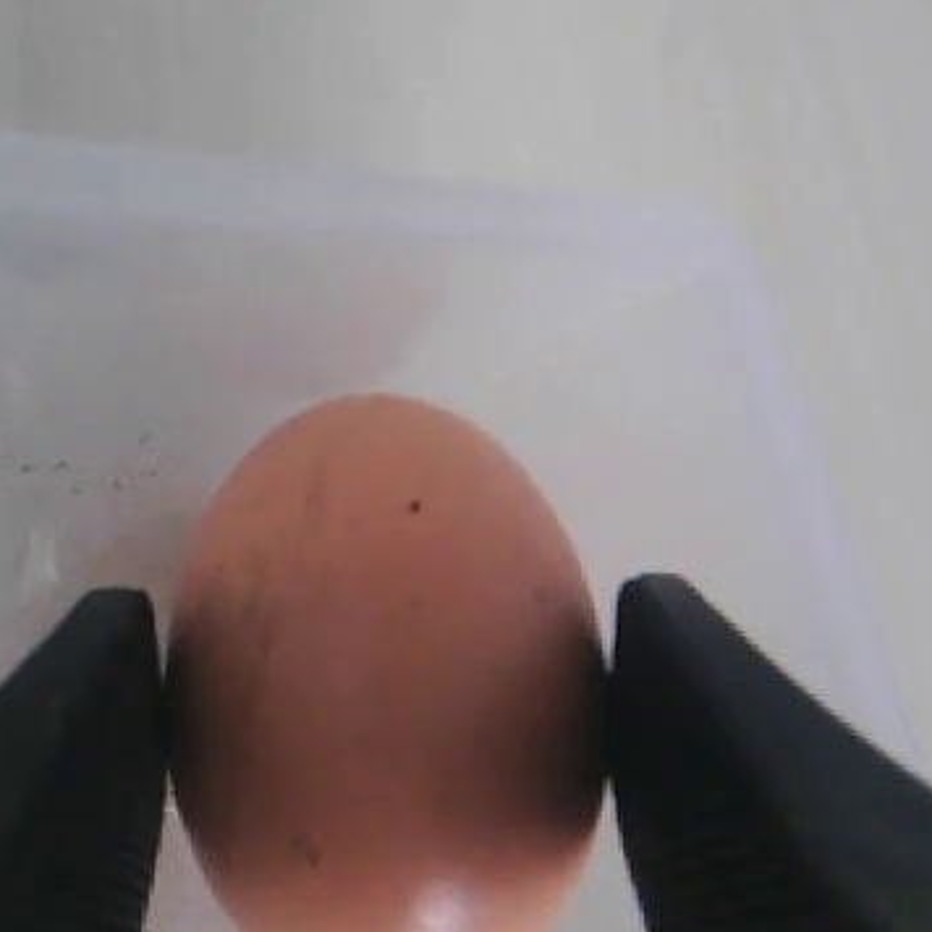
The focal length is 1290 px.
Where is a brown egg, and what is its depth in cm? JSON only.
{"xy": [383, 666], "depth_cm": 10.1}
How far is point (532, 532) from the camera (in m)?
0.112
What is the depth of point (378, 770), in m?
0.099
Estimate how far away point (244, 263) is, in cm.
16.6
